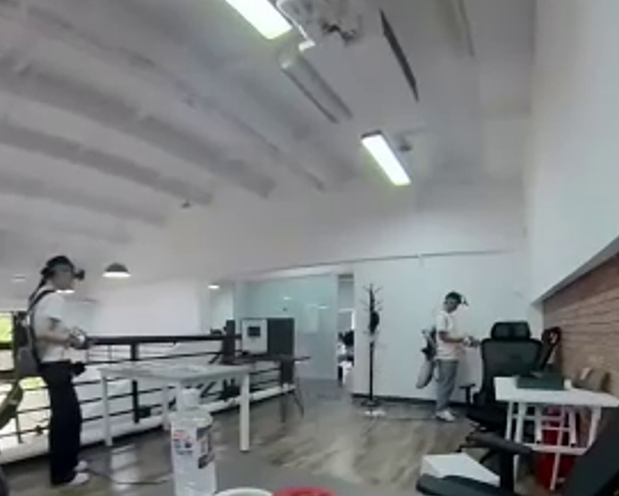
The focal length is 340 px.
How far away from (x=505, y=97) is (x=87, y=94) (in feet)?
13.600

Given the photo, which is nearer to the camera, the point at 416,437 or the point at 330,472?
the point at 330,472

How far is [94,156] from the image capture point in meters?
4.527

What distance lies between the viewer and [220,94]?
3.612 metres

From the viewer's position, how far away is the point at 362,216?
18.020ft

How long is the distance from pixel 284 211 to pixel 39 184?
3.953 metres

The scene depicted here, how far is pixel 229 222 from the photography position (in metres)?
6.432

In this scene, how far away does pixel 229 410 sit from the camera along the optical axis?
13.814ft

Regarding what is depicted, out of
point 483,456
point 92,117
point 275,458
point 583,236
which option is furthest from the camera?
point 92,117

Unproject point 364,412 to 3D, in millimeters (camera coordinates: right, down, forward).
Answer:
(742, 2078, 4058)

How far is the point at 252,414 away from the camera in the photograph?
12.990 ft

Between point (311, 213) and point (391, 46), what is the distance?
3.802 metres

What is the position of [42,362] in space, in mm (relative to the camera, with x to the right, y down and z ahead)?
(-1821, 665, 1865)

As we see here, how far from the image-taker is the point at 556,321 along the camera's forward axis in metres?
2.956

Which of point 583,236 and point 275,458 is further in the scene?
point 275,458

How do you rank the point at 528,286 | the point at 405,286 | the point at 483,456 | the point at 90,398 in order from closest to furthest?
the point at 483,456 < the point at 90,398 < the point at 528,286 < the point at 405,286

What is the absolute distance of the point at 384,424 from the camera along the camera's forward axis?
3.540m

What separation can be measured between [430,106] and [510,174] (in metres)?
1.840

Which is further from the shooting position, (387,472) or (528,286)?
(528,286)

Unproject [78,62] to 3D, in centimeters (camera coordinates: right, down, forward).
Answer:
(-211.2, -190.9, 292.8)

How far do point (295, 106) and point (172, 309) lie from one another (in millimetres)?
3763

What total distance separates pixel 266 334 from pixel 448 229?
2.923m

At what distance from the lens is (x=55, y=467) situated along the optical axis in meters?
1.680
